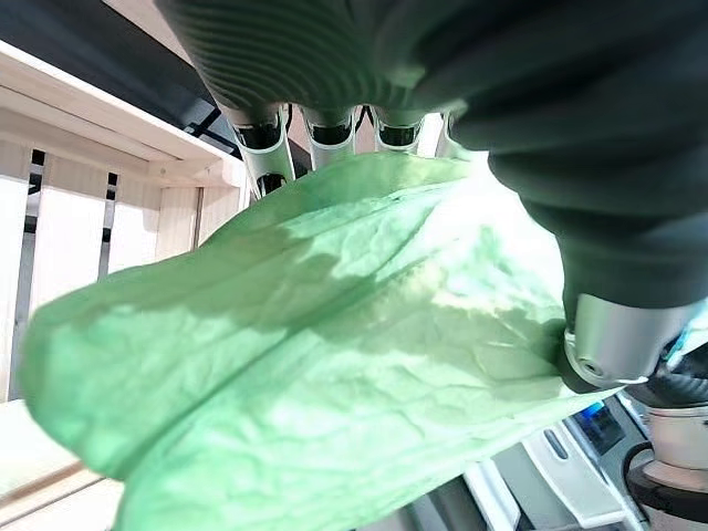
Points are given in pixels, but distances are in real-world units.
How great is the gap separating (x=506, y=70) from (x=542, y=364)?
0.265ft

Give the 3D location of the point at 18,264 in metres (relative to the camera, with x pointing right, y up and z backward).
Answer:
(-0.391, 0.023, -0.393)

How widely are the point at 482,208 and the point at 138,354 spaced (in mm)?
105

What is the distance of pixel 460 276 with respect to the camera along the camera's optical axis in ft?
0.335

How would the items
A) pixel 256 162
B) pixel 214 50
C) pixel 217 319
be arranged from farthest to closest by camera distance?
pixel 256 162
pixel 217 319
pixel 214 50

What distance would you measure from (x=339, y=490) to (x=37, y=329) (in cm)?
8.3

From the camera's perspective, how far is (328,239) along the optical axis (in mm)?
99

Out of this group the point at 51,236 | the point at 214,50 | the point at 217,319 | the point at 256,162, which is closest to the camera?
the point at 214,50

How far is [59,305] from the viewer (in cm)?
8.8

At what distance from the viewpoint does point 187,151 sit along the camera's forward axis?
0.424 metres

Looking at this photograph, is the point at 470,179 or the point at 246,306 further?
the point at 470,179

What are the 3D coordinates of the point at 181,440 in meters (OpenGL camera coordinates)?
(-0.040, -0.034, -0.077)

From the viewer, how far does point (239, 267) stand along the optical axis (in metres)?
0.096

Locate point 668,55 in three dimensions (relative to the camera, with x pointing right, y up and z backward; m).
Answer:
(0.040, 0.030, -0.045)

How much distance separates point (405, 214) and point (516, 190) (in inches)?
1.44

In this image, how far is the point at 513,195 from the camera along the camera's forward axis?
4.74 inches

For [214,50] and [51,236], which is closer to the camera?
[214,50]

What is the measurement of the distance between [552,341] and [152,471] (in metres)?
0.108

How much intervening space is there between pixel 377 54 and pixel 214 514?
10.1 centimetres

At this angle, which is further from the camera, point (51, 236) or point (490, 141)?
point (51, 236)

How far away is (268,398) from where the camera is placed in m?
0.084

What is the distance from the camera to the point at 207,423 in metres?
0.079

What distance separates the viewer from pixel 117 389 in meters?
0.077
